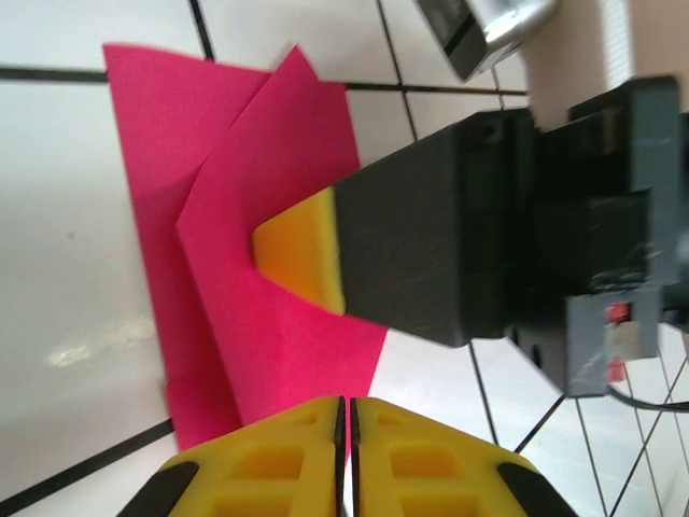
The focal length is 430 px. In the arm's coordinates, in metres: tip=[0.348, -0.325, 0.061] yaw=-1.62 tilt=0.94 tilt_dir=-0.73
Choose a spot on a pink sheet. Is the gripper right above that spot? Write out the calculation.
Pink sheet: pixel (283, 352)
Spot straight below the gripper: (236, 397)
Gap right in the picture: about 0.016 m
Gap up in the picture: about 0.014 m
Picture right, in the arm's axes = (cos(yaw), sin(yaw)) = (cos(-1.62), sin(-1.62)) = (-0.049, -0.999)
Picture up, in the arm's axes = (-sin(yaw), cos(yaw)) = (0.999, -0.049)
Move = gap right * picture right + gap up * picture up = 0.016 * (-0.049, -0.999) + 0.014 * (0.999, -0.049) = (0.013, -0.017) m
Goal = tip + move = (0.348, -0.325) + (0.013, -0.017) = (0.361, -0.342) m
Distance to move = sqrt(0.013^2 + (-0.017)^2) = 0.021 m
Lined up (within 0.02 m)? 0.021 >= 0.02, so no
